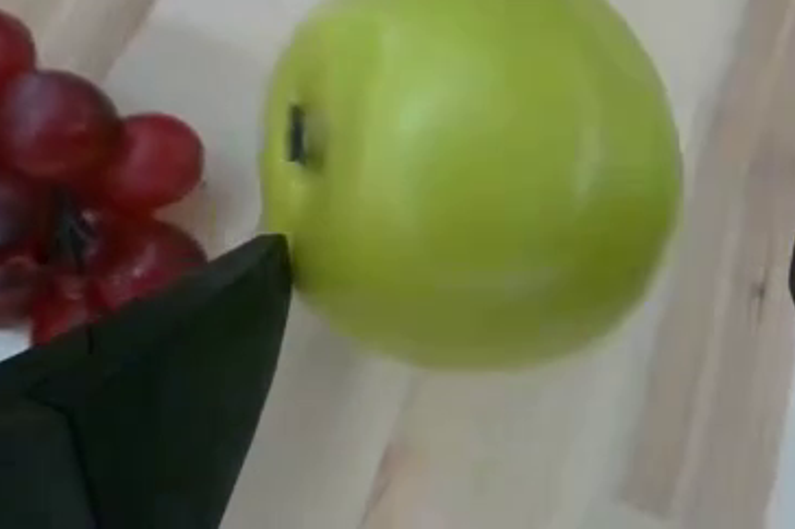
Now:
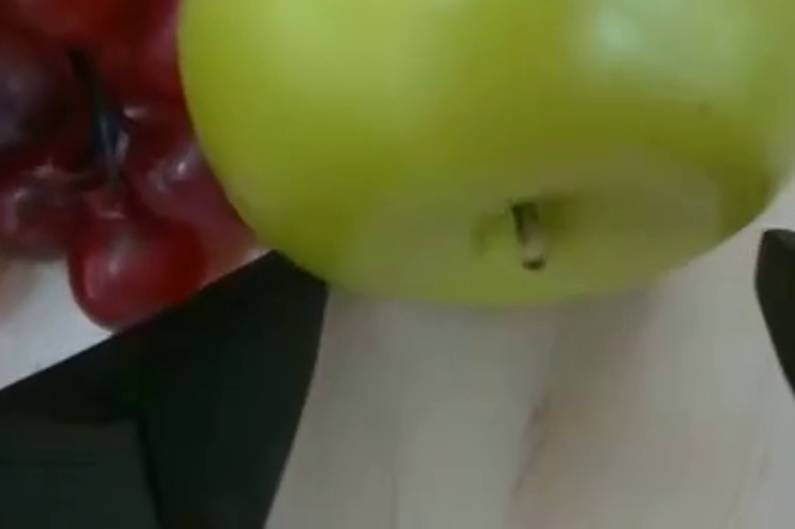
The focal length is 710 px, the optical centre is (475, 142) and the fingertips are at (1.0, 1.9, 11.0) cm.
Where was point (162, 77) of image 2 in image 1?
[120, 198]
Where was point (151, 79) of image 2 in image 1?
[111, 197]
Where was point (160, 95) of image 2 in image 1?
[117, 211]
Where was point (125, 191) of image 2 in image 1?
[86, 283]
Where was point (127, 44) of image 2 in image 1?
[95, 173]
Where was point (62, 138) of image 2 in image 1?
[30, 238]
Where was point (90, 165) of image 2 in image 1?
[55, 260]
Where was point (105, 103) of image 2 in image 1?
[70, 215]
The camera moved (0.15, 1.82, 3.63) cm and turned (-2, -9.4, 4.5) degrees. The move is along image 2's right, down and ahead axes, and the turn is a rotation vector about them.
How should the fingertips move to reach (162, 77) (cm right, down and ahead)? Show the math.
In image 1: (120, 198)
Lens distortion: small
With the camera's turn undone = (120, 198) rotated by (2, 9.4, -4.5) degrees = (260, 192)
Parallax in y = 192 - 77 = 115 px
Pixels from centre = 192 - 142 = 50 px
Depth = (focal length * move down - pixels from centre * move ahead) / parallax = (710 * 1.82 - 50 * 3.63) / 115 = (1292.2 - 181.5) / 115 = 1110.7 / 115 = 9.7 cm
Right of the camera = (x - centre x) * depth / focal length = (162 - 475) * 9.7 / 710 = -4.3 cm
Down from the camera = (y - centre y) * depth / focal length = (77 - 142) * 9.7 / 710 = -0.9 cm
From the fingertips = (right, down, depth) - fingertips = (-4.3, -0.9, 9.7) - (1.0, 1.9, 11.0) = (-5.3, -2.8, -1.3) cm
Between the fingers? no
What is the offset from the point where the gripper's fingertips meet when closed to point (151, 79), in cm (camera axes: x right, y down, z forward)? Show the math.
In image 1: (111, 197)
Lens distortion: small
With the camera's turn undone = (111, 197) rotated by (2, 9.4, -4.5) degrees = (252, 191)
Parallax in y = 191 - 79 = 112 px
Pixels from centre = 191 - 142 = 49 px
Depth = (focal length * move down - pixels from centre * move ahead) / parallax = (710 * 1.82 - 49 * 3.63) / 112 = (1292.2 - 177.87) / 112 = 1114.33 / 112 = 9.9 cm
Right of the camera = (x - centre x) * depth / focal length = (151 - 475) * 9.9 / 710 = -4.5 cm
Down from the camera = (y - centre y) * depth / focal length = (79 - 142) * 9.9 / 710 = -0.9 cm
From the fingertips = (right, down, depth) - fingertips = (-4.5, -0.9, 9.9) - (1.0, 1.9, 11.0) = (-5.5, -2.8, -1.1) cm
Between the fingers? no
